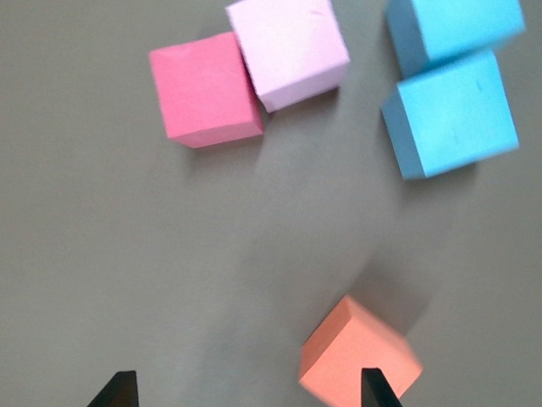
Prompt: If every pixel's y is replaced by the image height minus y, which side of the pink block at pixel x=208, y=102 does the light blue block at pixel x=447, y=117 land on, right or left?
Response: right

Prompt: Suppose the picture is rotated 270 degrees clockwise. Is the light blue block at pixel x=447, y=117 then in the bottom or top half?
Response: top

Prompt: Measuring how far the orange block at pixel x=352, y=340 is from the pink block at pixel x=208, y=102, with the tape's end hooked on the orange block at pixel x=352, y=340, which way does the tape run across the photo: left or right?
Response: left

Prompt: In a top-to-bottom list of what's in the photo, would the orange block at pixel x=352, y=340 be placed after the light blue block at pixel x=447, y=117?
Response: yes

